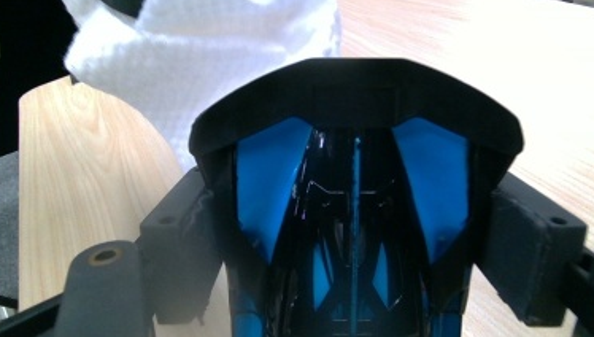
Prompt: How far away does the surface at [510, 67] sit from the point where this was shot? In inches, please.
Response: 12.6 inches

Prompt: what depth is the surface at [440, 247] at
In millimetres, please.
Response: 78 millimetres

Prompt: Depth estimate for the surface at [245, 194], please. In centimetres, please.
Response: 7.6 centimetres

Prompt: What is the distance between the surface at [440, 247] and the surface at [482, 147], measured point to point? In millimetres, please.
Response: 24 millimetres

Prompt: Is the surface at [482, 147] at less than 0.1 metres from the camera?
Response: yes

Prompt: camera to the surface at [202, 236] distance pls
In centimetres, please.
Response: 7.5 centimetres

